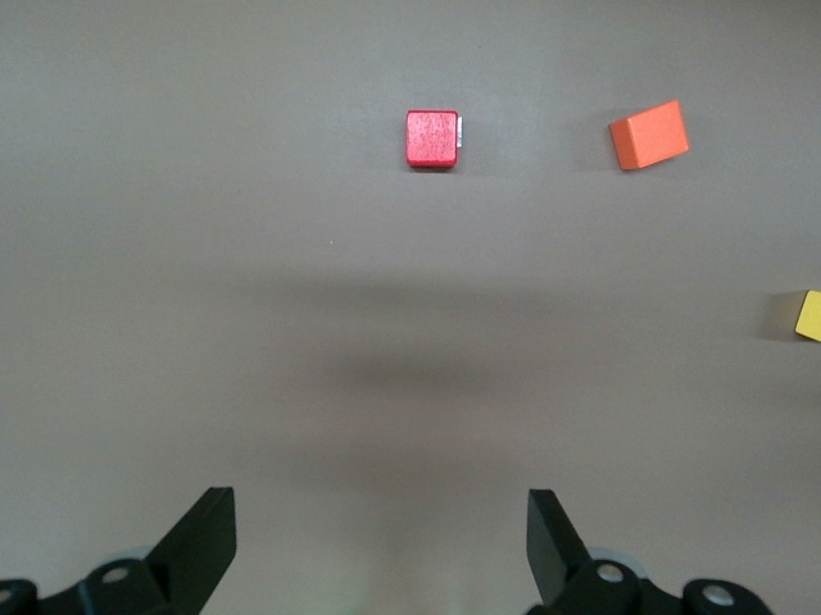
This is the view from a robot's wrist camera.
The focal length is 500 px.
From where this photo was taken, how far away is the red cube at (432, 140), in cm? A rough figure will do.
approximately 48 centimeters

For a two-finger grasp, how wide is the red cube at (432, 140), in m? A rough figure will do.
approximately 0.06 meters

